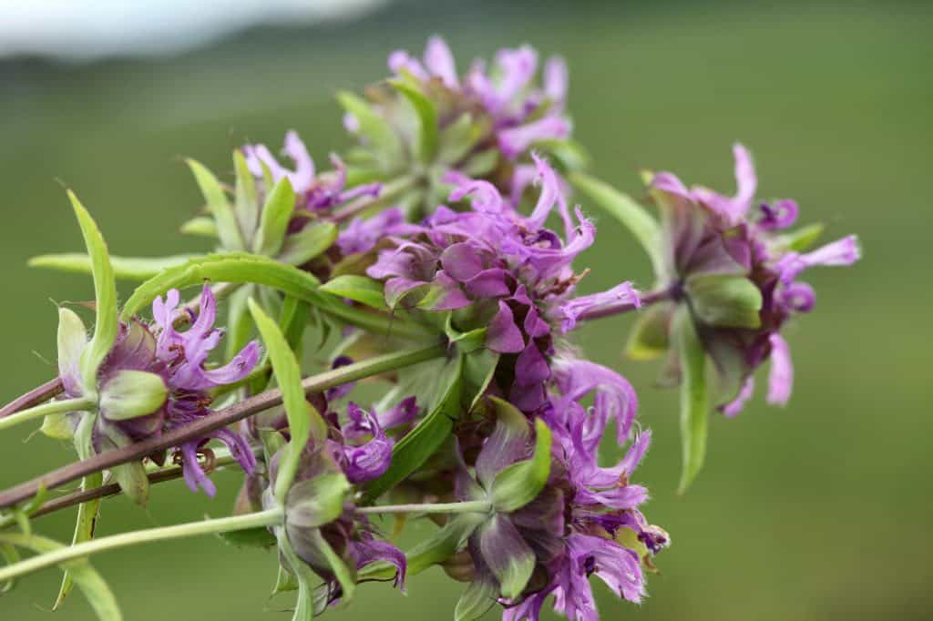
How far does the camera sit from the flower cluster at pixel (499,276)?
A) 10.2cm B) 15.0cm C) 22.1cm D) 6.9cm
C)
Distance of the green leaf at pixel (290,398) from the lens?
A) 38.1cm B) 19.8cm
B)
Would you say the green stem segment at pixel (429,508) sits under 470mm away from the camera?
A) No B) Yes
B)
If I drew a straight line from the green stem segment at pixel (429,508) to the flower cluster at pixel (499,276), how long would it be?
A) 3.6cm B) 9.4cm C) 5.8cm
A)
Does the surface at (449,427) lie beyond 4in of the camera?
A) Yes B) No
A)
